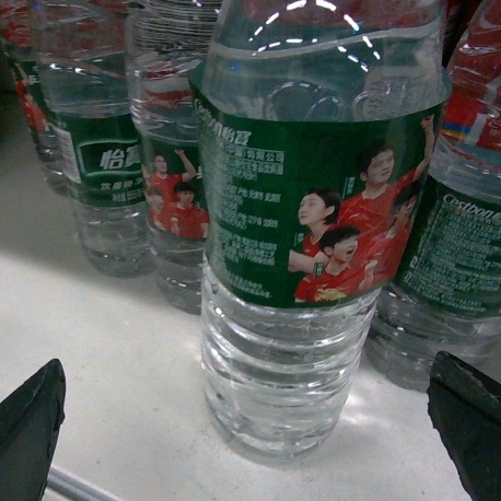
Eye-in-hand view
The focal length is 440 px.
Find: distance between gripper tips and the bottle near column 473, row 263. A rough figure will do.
117 mm
